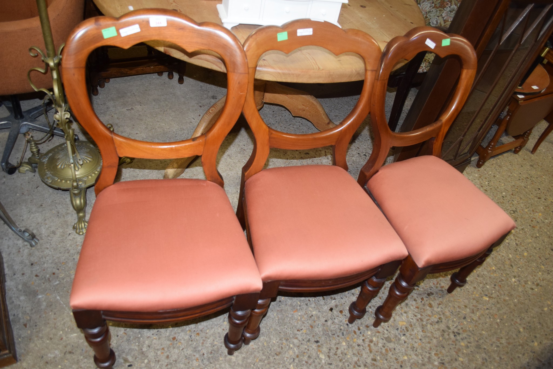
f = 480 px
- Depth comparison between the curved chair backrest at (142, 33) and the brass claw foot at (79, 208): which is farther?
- The brass claw foot.
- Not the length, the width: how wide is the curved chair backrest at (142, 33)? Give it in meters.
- 0.43 m.
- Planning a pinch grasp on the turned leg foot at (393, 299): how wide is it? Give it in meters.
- 0.04 m.
